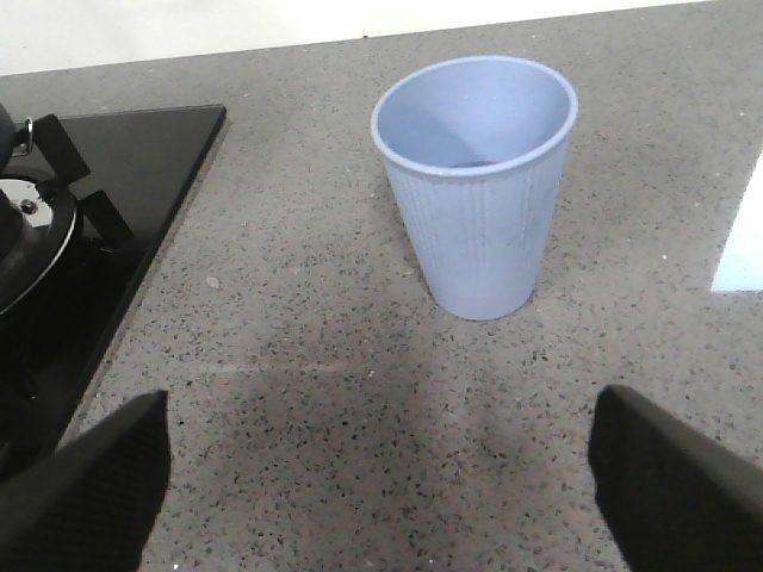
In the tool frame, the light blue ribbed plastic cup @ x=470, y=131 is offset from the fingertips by 42 millimetres right, 36 millimetres up and 187 millimetres forward.
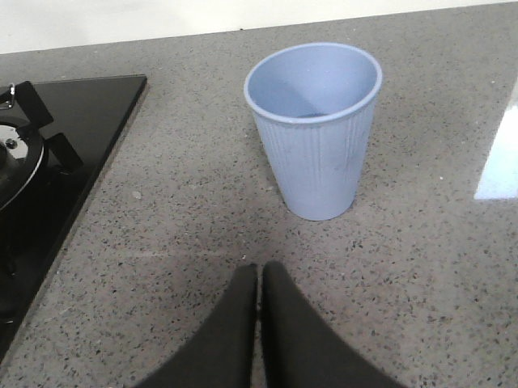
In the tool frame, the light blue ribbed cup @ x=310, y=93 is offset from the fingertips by 36 millimetres right, 33 millimetres up and 187 millimetres forward.
